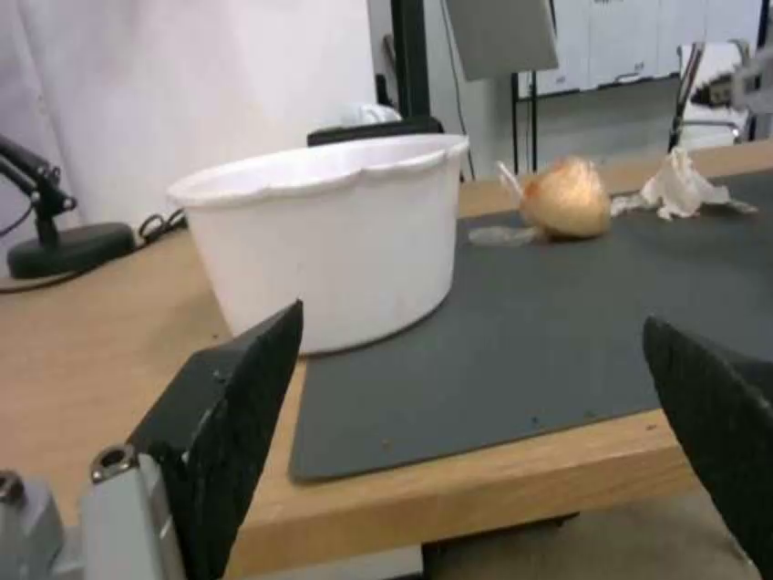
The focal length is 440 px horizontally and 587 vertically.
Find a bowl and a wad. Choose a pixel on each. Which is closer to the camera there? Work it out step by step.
Bowl: pixel (328, 238), depth ≈ 27.3 cm
Wad: pixel (679, 186), depth ≈ 48.7 cm
Comparison: 27.3 < 48.7
Closer: bowl
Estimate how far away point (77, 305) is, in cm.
46.6
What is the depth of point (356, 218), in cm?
27.4
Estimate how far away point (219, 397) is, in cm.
8.6
